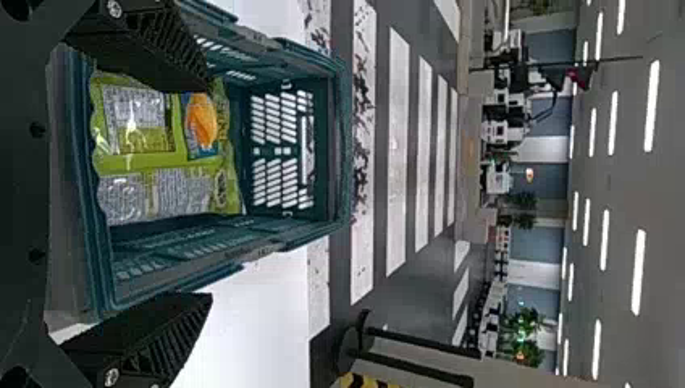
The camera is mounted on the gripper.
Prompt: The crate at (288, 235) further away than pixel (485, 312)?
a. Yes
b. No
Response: b.

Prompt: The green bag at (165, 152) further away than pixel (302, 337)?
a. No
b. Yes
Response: a.

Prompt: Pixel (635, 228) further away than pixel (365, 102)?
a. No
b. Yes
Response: b.

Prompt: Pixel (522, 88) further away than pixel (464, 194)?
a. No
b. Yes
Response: b.

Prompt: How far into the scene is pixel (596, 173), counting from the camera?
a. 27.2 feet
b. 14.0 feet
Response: a.

